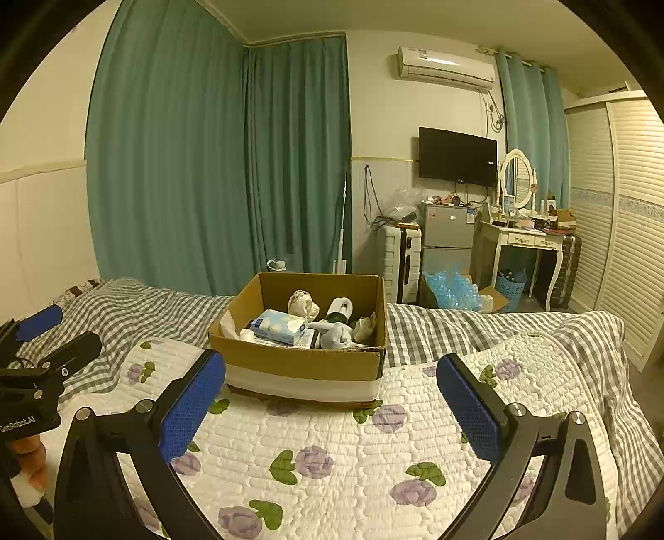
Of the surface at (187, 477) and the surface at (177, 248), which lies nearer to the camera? the surface at (187, 477)
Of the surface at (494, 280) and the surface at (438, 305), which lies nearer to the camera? the surface at (438, 305)
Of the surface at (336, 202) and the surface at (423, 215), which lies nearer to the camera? the surface at (423, 215)
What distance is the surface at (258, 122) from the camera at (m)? 1.9 m
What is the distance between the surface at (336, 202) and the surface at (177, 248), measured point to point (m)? 1.3 m
